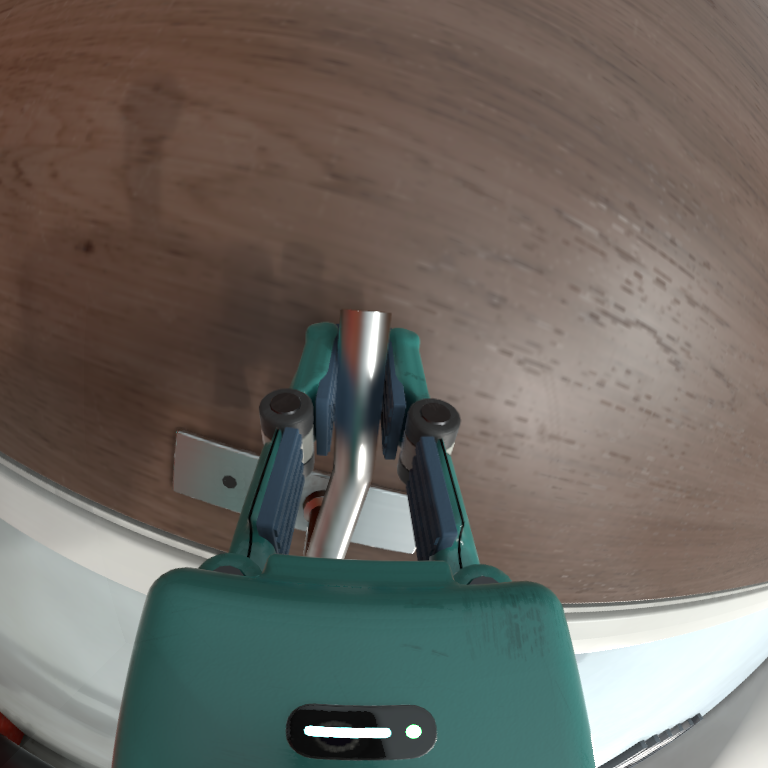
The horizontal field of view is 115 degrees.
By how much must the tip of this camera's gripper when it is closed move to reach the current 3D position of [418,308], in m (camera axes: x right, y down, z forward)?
(0.025, -0.032, 0.039)

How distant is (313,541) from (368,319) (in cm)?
8.9

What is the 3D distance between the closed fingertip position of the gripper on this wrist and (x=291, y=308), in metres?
0.06

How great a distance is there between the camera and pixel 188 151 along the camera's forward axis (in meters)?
0.14

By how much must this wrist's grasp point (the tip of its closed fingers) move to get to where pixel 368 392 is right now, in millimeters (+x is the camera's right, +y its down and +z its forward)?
(4, 6, -15)

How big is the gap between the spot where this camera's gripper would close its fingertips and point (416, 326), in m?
0.05

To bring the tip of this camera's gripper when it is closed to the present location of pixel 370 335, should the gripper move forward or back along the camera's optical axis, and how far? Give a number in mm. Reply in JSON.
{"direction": "back", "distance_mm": 19}

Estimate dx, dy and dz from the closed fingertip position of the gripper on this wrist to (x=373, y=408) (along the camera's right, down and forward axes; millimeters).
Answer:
(5, 11, -13)

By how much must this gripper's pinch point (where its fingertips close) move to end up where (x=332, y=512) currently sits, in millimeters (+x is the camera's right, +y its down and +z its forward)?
(-10, 50, -4)

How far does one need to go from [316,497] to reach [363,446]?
3.29 inches

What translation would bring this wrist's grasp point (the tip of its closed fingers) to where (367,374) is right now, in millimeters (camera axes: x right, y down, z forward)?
(3, 0, -17)

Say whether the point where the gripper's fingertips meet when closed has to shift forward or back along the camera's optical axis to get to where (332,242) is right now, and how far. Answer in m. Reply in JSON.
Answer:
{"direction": "forward", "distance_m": 0.027}

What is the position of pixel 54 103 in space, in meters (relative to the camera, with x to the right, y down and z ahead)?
(-0.193, -0.164, 0.119)

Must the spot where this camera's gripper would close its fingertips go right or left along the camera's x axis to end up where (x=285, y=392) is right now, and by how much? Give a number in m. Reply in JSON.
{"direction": "left", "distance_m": 0.019}

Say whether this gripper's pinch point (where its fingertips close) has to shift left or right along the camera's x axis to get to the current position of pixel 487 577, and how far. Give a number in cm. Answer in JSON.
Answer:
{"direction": "right", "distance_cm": 2.8}

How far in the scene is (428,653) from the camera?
1.73 inches

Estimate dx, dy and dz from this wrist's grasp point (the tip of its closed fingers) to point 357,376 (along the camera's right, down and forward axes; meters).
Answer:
(0.000, 0.001, -0.017)

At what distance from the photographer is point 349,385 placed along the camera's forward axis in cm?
12.0

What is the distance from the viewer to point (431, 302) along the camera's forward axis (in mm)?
175
